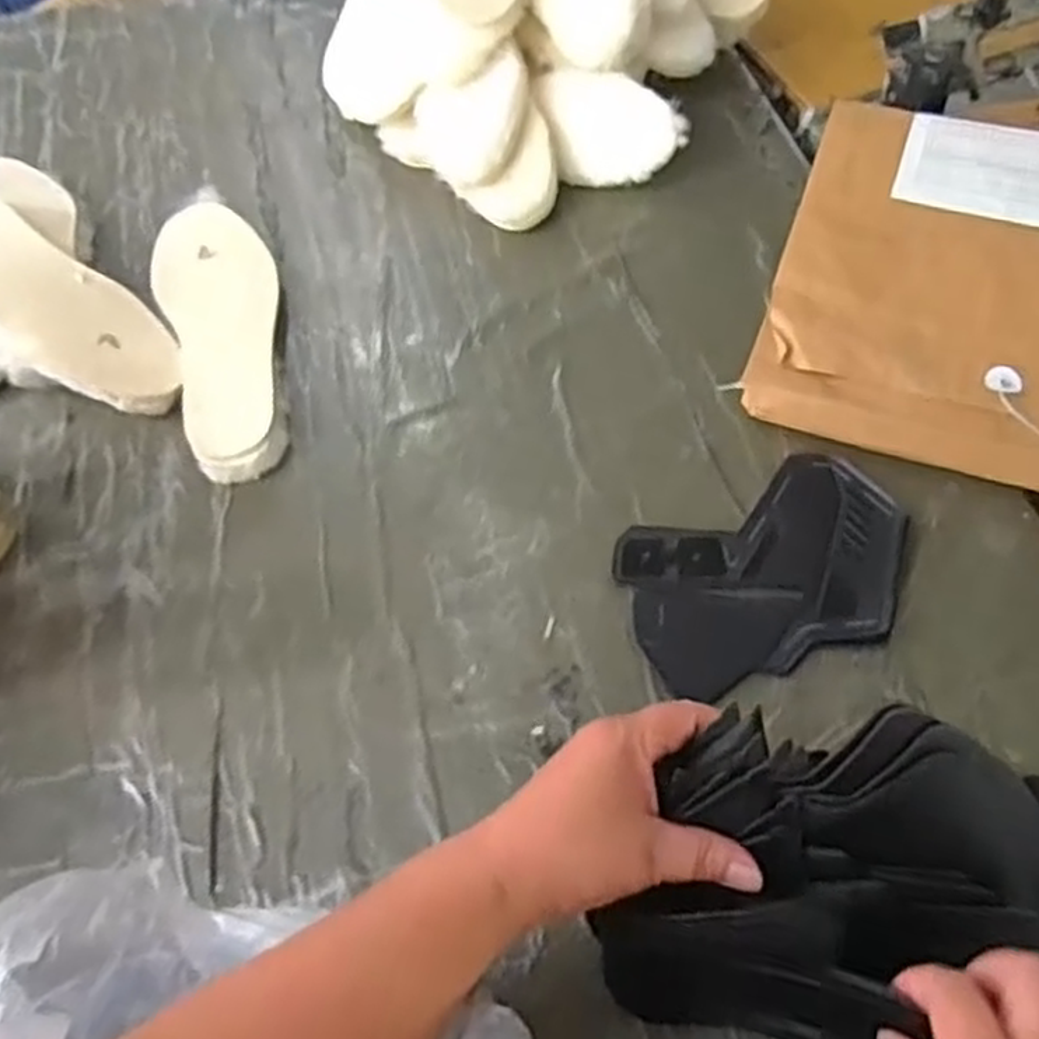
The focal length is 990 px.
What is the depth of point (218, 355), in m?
0.75
